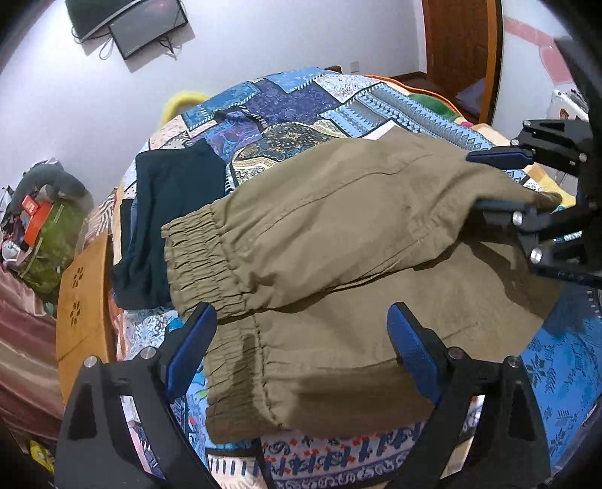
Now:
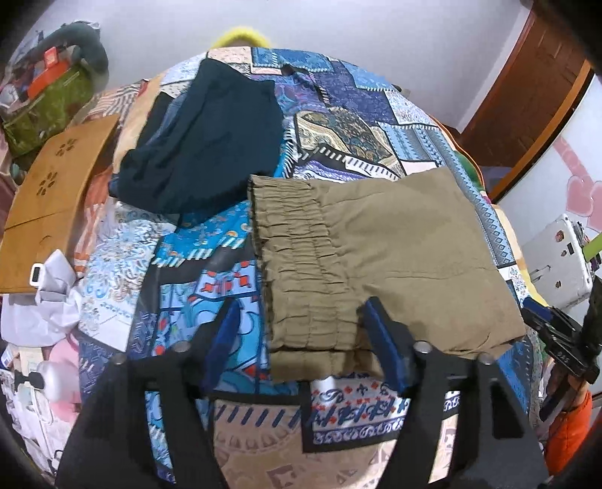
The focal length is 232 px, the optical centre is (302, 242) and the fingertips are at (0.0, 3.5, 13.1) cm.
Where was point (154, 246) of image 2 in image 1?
[163, 335]
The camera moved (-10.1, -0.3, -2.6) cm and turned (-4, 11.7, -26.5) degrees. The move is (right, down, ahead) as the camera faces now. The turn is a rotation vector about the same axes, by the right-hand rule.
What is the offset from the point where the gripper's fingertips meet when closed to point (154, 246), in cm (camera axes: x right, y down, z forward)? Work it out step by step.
In image 1: (163, 335)
Lens distortion: too large to triangulate
Estimated depth ≈ 26.3 cm
Right of the camera ≈ -19.6 cm
Down from the camera ≈ 0.5 cm
Offset = (right, down, depth) - fingertips = (-19.6, 0.5, 26.3) - (0.0, 3.5, 13.1) = (-19.6, -3.0, 13.2) cm
Would the fingertips close on that exact spot? no
